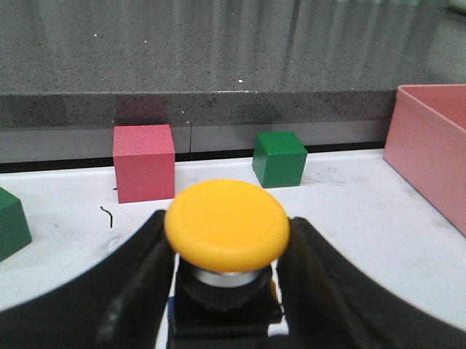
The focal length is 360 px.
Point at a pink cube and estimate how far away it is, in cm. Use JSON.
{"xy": [143, 148], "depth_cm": 36.2}
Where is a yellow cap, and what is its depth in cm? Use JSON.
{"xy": [227, 225], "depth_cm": 10.2}
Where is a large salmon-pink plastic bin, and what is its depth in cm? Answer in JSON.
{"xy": [426, 141], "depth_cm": 41.6}
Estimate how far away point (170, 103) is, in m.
0.406
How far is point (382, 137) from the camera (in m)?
0.519
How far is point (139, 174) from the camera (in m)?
0.365
